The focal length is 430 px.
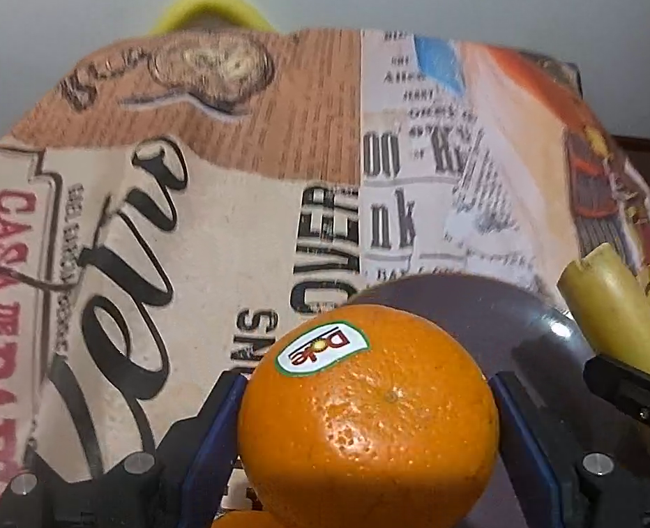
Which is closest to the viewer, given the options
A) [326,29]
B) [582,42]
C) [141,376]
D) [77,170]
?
[141,376]

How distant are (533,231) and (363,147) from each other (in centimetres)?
15.6

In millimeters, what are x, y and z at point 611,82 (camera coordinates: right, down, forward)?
(1137, -746, 1334)

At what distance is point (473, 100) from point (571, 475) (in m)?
0.392

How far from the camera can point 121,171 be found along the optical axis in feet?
0.926

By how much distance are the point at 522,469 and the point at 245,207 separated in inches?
9.95

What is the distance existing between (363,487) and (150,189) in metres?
0.239

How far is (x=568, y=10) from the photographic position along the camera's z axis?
1094 mm

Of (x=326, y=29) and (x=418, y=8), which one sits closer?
(x=326, y=29)

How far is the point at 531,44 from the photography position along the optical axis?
46.93 inches

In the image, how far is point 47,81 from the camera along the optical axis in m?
0.987

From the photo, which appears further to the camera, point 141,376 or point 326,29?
point 326,29

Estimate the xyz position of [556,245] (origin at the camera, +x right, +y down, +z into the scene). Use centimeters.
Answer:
(17.1, -1.4, 28.5)

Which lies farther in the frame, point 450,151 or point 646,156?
point 646,156

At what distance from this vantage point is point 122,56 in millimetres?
358

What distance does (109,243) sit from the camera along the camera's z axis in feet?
0.742

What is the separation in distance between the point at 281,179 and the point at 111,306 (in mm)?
161

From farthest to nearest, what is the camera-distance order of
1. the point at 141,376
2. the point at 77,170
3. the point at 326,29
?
the point at 326,29 → the point at 77,170 → the point at 141,376

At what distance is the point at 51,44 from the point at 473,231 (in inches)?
48.77

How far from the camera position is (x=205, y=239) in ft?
0.882

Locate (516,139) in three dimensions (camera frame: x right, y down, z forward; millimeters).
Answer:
(171, -114, 350)

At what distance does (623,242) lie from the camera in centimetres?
29.5

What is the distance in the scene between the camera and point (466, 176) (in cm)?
32.6
